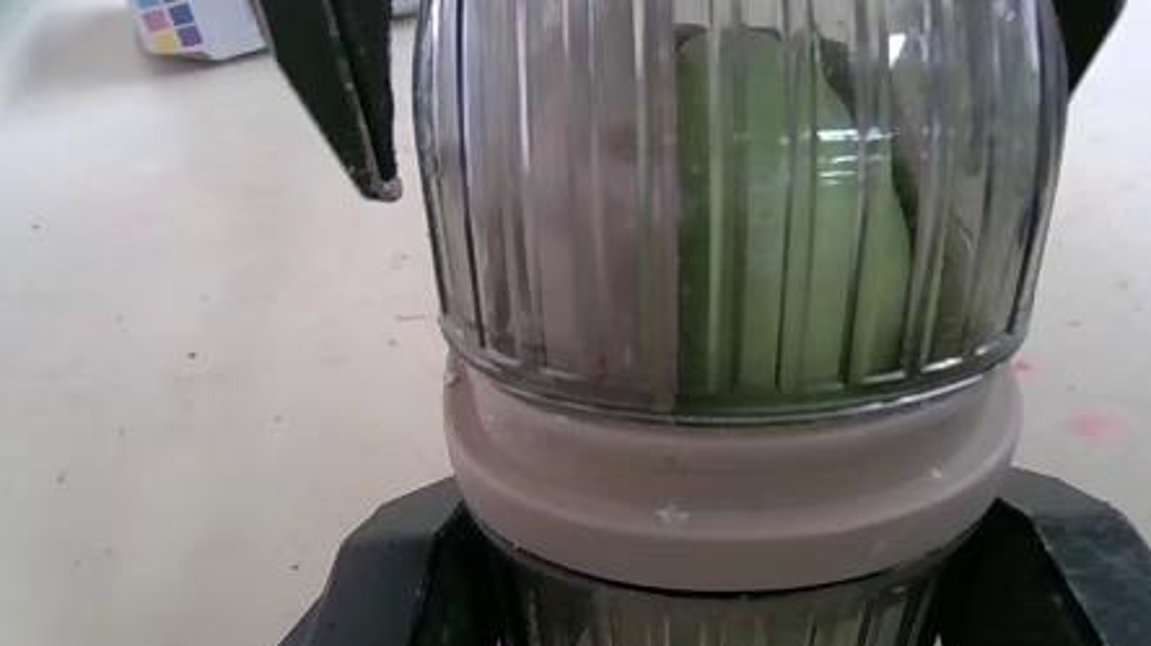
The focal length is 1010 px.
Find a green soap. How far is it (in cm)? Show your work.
Pixel: (791, 219)
Opposite edges: (683, 213), (904, 210)
Size in the image = √((904 − 683)² + (213 − 210)²) = 221 px
True size ≈ 1.3 cm
Distance from the camera = focal length × true size ÷ size in the image = 1010 × 1.3 ÷ 221 = 5.9 cm
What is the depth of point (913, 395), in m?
0.063
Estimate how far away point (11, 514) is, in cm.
17.0
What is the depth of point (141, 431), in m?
0.184
